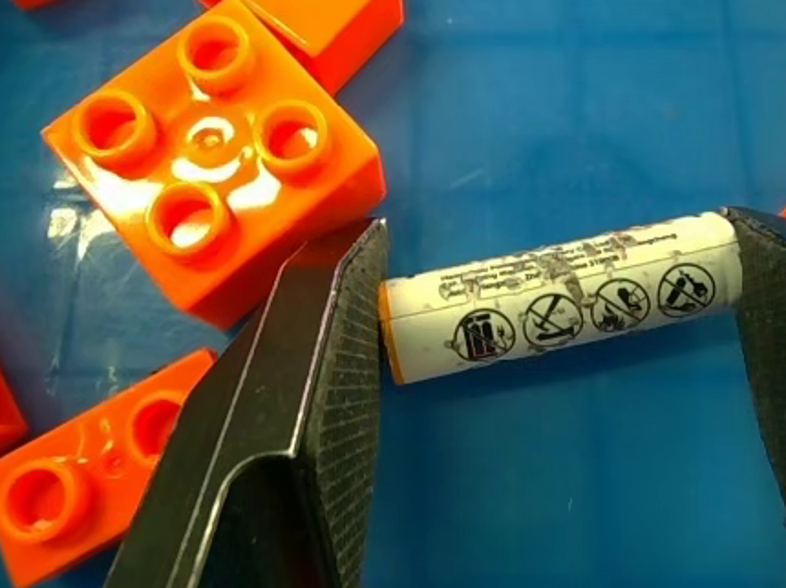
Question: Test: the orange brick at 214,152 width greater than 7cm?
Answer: no

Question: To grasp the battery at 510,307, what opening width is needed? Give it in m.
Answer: about 0.013m

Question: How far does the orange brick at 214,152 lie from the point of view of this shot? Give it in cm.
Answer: about 9.3cm

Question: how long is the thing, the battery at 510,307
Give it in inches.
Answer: about 2.0in

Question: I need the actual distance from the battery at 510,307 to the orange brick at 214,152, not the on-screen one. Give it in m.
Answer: about 0.044m

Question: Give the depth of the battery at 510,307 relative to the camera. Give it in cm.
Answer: about 9.7cm

